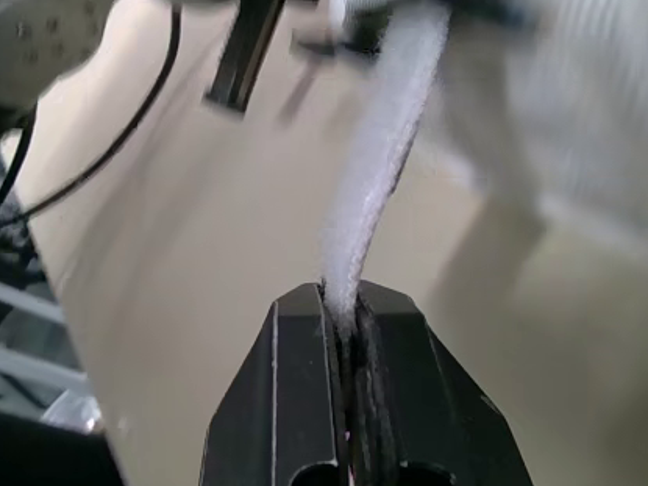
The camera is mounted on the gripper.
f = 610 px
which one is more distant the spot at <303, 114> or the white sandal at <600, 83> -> the spot at <303, 114>
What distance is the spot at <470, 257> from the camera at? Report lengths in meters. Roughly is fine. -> about 0.14 meters
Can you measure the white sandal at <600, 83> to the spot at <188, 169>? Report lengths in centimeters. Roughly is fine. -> about 21 centimeters
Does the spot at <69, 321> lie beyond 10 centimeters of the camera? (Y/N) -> Y
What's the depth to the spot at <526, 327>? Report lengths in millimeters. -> about 120 millimeters
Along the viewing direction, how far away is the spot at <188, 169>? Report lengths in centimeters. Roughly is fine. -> about 26 centimeters
